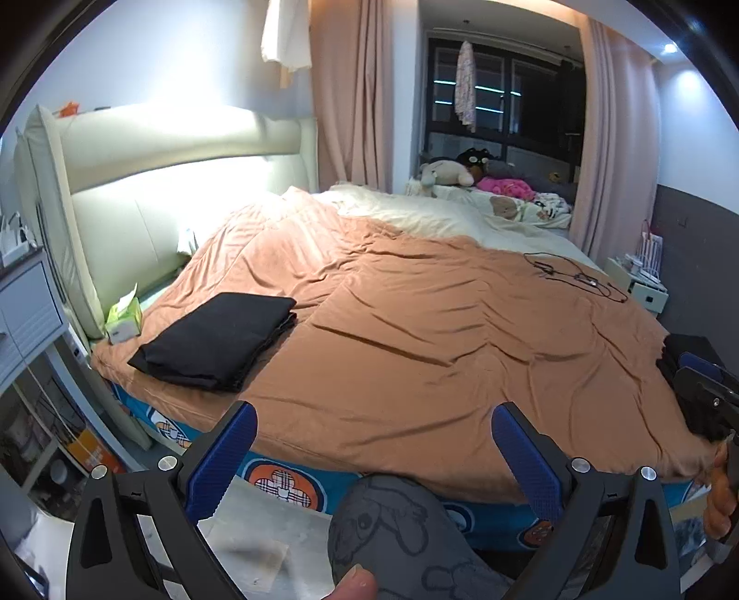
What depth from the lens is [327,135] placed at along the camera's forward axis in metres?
1.660

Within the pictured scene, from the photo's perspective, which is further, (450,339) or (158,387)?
(450,339)

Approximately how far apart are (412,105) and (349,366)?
6.154 ft

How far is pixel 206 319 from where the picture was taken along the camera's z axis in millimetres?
553

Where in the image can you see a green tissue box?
[124, 318]

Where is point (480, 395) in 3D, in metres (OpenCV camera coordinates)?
(0.193, 0.134, 0.458)

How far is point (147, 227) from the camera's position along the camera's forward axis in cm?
66.6

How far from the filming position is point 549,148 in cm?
203.5

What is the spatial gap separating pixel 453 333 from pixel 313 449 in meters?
0.404

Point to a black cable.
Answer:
[573,274]

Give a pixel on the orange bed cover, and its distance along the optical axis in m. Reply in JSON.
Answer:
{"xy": [439, 333], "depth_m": 0.624}

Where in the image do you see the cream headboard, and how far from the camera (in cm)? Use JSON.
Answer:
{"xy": [153, 184], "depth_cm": 66.2}

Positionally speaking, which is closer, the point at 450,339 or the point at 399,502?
the point at 399,502

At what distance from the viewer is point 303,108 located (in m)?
1.599

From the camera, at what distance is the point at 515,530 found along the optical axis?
15.22 inches

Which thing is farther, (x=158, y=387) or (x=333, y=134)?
(x=333, y=134)

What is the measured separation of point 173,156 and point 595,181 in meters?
2.338

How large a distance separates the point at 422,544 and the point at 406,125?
2.107 m

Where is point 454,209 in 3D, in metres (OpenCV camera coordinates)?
(0.472, -0.613, 1.458)

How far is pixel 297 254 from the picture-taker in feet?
2.983

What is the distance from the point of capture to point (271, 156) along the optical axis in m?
1.368
